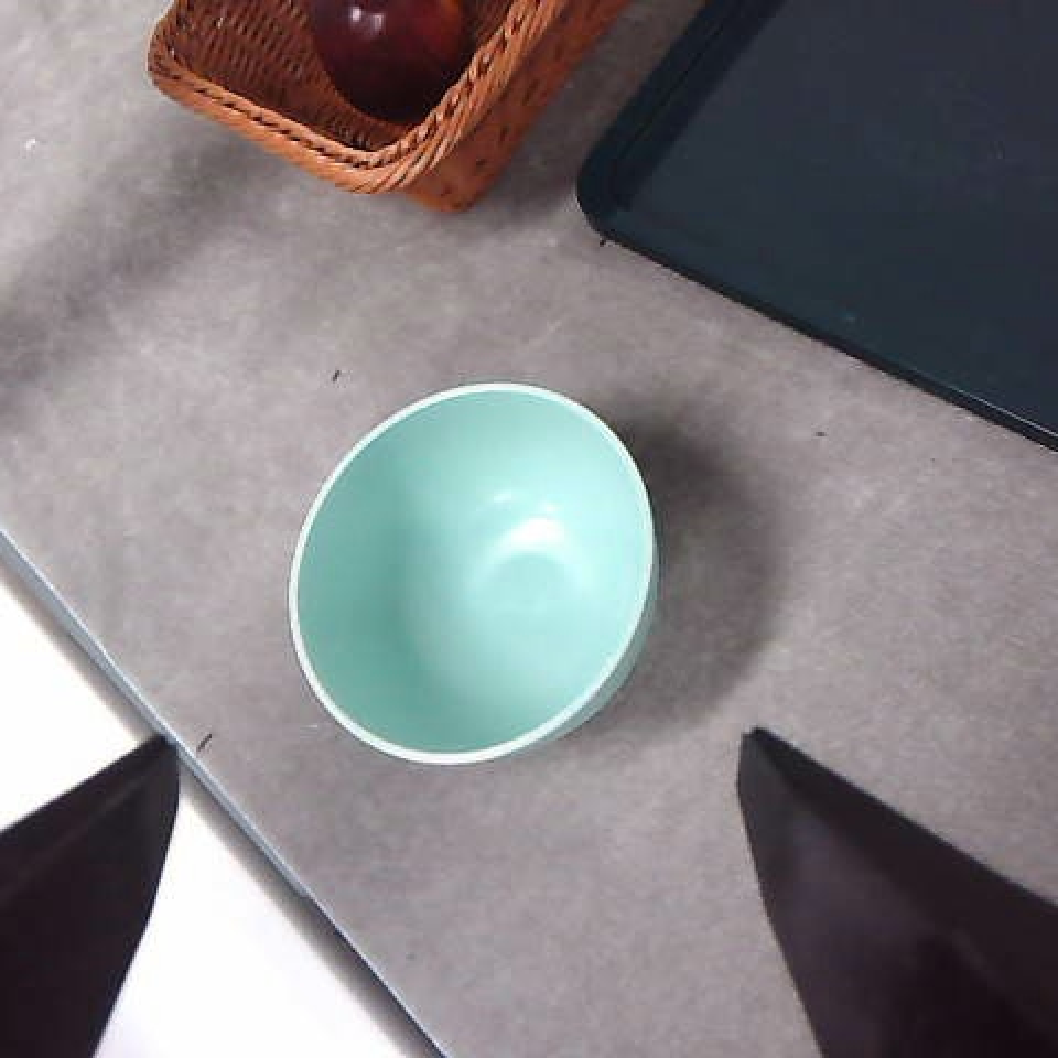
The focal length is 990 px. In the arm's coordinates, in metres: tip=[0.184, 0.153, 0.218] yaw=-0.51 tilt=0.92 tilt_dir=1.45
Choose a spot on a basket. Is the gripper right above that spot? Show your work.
Basket: at (236, 60)
Going straight down, the gripper lands at: (764, 909)
Gap right in the image ~ -0.185 m
Gap up in the image ~ 0.373 m
Image right, in the arm's axes = (cos(yaw), sin(yaw)) = (cos(-0.51), sin(-0.51)) = (0.873, -0.488)
Image up, in the arm's axes = (-sin(yaw), cos(yaw)) = (0.488, 0.873)
Move = gap right * image right + gap up * image up = -0.185 * (0.873, -0.488) + 0.373 * (0.488, 0.873) = (0.021, 0.416) m
Target = tip + move = (0.184, 0.153) + (0.021, 0.416) = (0.205, 0.569) m
Distance to move = sqrt(0.021**2 + 0.416**2) = 0.417 m
Lined up (within 0.02 m)? 0.417 >= 0.02, so no
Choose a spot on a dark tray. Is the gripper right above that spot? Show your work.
Dark tray: at (909, 177)
Going straight down, the gripper lands at: (764, 909)
Gap right in the image ~ 0.079 m
Gap up in the image ~ 0.228 m
Image right, in the arm's axes = (cos(yaw), sin(yaw)) = (cos(-0.51), sin(-0.51)) = (0.873, -0.488)
Image up, in the arm's axes = (-sin(yaw), cos(yaw)) = (0.488, 0.873)
Move = gap right * image right + gap up * image up = 0.079 * (0.873, -0.488) + 0.228 * (0.488, 0.873) = (0.180, 0.160) m
Target = tip + move = (0.184, 0.153) + (0.180, 0.160) = (0.364, 0.313) m
Distance to move = sqrt(0.180**2 + 0.160**2) = 0.241 m
Lined up (within 0.02 m)? 0.241 >= 0.02, so no
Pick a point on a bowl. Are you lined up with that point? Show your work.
Bowl: at (472, 583)
Going straight down, the gripper lands at: (764, 909)
Gap right in the image ~ -0.085 m
Gap up in the image ~ 0.108 m
Image right, in the arm's axes = (cos(yaw), sin(yaw)) = (cos(-0.51), sin(-0.51)) = (0.873, -0.488)
Image up, in the arm's axes = (-sin(yaw), cos(yaw)) = (0.488, 0.873)
Move = gap right * image right + gap up * image up = -0.085 * (0.873, -0.488) + 0.108 * (0.488, 0.873) = (-0.022, 0.136) m
Target = tip + move = (0.184, 0.153) + (-0.022, 0.136) = (0.162, 0.289) m
Distance to move = sqrt((-0.022)**2 + 0.136**2) = 0.138 m
Lined up (within 0.02 m)? 0.138 >= 0.02, so no
